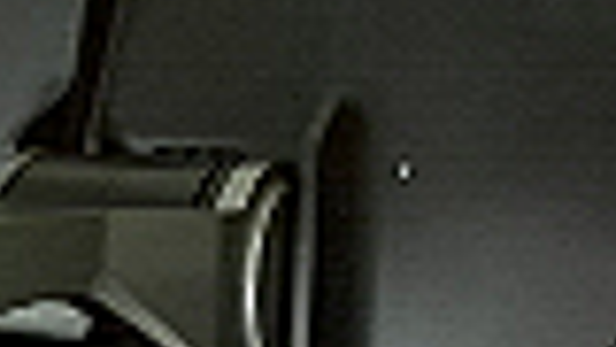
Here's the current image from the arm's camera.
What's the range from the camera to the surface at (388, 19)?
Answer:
42.1 centimetres
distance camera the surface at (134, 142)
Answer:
50.2 centimetres
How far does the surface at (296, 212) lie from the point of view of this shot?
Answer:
38.1 centimetres
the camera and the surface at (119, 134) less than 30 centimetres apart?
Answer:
no
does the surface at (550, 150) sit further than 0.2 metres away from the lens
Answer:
yes
